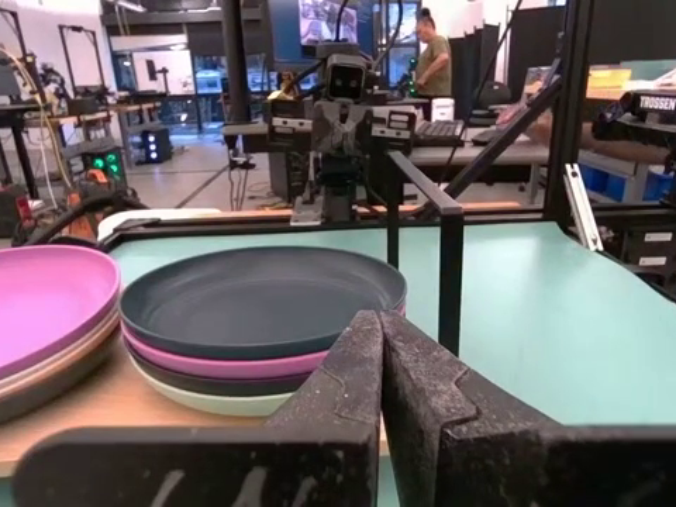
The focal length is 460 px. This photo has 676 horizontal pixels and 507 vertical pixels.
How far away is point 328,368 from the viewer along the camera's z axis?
2.95 inches

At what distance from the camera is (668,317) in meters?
0.44

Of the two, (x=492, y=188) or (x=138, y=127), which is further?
(x=138, y=127)

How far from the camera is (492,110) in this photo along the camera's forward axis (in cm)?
353.8

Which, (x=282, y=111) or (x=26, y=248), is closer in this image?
(x=26, y=248)

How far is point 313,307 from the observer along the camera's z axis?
343 millimetres

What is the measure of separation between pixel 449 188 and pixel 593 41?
0.949 feet

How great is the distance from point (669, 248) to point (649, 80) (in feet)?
5.83

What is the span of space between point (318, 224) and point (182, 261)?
0.37m

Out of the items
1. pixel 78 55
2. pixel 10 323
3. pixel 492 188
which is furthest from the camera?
pixel 78 55

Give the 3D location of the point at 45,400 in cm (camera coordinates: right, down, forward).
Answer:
(-18.4, 9.3, 28.4)

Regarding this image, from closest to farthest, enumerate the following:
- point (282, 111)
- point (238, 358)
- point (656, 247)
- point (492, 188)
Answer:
point (238, 358)
point (282, 111)
point (656, 247)
point (492, 188)

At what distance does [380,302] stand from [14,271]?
314mm

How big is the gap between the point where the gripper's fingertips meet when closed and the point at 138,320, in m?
0.24

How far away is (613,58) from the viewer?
7.666ft

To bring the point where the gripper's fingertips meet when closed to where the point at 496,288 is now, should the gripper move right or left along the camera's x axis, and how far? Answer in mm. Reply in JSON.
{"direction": "right", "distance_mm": 169}

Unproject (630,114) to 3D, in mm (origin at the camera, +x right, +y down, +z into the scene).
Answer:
(553, -263, 853)

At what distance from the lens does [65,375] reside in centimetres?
28.7

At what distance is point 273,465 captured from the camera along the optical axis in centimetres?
3.5

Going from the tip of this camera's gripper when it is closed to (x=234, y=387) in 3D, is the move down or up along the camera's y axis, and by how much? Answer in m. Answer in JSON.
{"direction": "down", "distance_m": 0.051}

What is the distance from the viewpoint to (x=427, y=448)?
2.68 inches

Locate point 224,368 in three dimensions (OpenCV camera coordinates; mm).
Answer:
(-59, 59, 236)

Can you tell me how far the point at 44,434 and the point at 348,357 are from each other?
272 millimetres

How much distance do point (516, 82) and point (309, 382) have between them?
3933 millimetres

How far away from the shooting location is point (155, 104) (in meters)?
4.30

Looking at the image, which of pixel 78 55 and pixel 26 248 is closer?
pixel 26 248

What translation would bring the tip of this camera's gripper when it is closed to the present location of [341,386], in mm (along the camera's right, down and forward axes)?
(-10, 0, -41)
